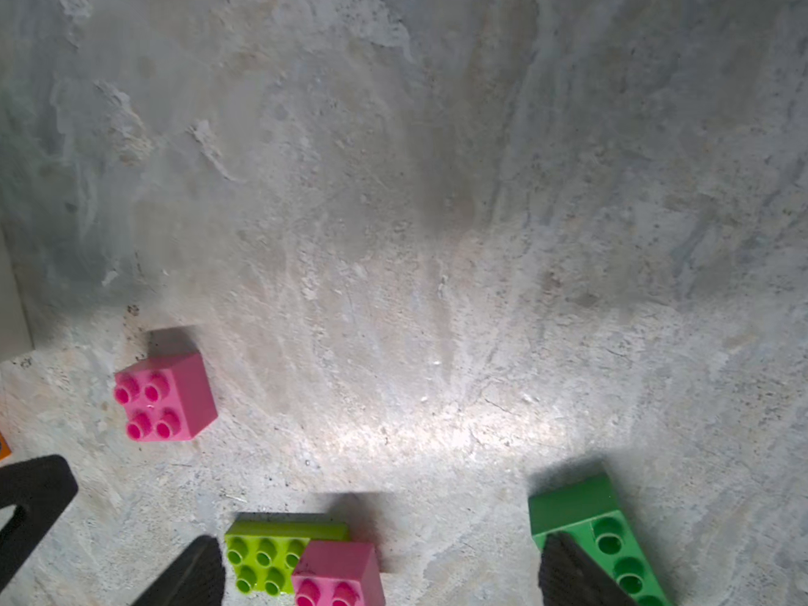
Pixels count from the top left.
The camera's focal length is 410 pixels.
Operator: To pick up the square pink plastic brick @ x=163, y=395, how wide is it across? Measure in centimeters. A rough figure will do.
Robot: 4 centimeters
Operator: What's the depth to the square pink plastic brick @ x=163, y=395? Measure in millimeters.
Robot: 175 millimeters
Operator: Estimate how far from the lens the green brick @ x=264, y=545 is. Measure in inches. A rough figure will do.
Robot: 8 inches
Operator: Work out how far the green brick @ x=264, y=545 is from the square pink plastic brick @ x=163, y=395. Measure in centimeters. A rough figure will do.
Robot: 8 centimeters
